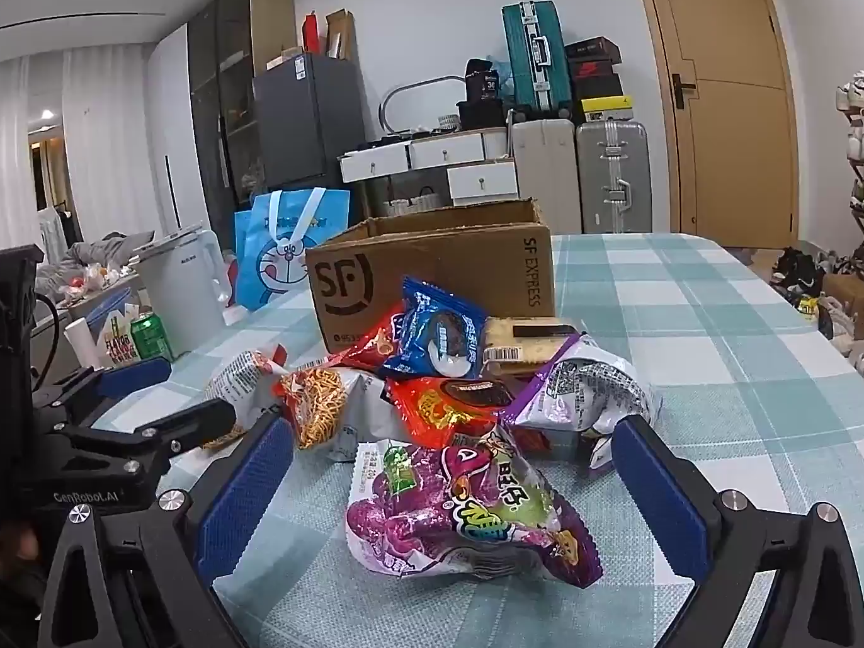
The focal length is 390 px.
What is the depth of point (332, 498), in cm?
19.5
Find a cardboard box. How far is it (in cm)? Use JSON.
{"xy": [488, 254], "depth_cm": 28.4}
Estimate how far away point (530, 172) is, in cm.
185.5
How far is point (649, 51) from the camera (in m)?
1.866
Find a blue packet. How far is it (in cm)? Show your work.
Pixel: (443, 327)
Endpoints: (402, 326), (479, 345)
Size in pixels = sqrt((479 - 402)**2 + (345 - 326)**2) = 79 px
True size ~ 5.2 cm
Distance = focal length * true size / size in pixels = 390 * 5.2 / 79 = 25.7 cm
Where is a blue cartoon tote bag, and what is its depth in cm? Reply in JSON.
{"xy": [289, 222], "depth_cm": 75.4}
